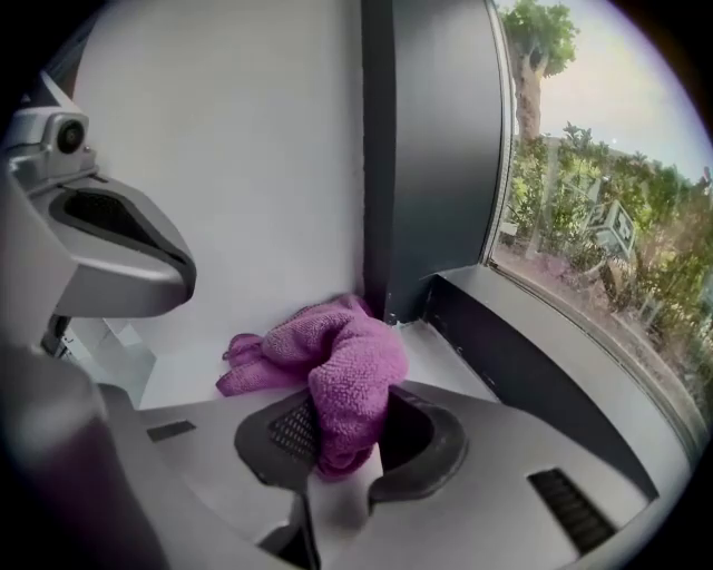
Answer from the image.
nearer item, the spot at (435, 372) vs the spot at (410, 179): spot at (410, 179)
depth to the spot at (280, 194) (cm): 10.3
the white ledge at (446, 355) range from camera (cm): 12.4
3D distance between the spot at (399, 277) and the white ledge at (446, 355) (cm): 7.6
